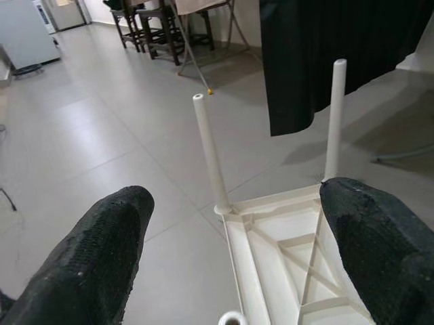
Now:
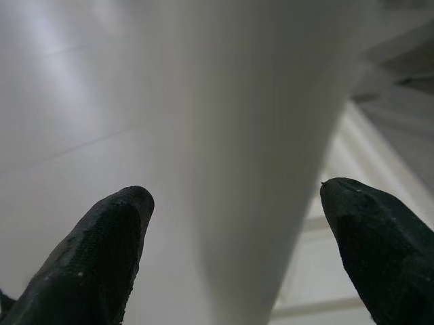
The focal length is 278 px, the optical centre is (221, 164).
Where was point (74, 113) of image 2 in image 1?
hidden
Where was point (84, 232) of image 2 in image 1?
on the gripper
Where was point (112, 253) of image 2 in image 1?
on the gripper
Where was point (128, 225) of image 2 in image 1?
on the gripper
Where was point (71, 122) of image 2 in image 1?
hidden
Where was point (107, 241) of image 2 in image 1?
on the gripper
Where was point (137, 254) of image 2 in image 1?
on the gripper
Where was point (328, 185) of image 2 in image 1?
on the gripper
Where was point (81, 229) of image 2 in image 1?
on the gripper
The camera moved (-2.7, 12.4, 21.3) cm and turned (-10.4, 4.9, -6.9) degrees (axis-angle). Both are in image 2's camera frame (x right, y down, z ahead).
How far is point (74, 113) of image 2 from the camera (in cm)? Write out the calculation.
Match in image 1: hidden, so can't triangulate
Depth ≈ 76.0 cm
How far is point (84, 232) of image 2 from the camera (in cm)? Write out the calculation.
Match in image 1: it moves with the camera, so can't triangulate
Depth ≈ 6.8 cm
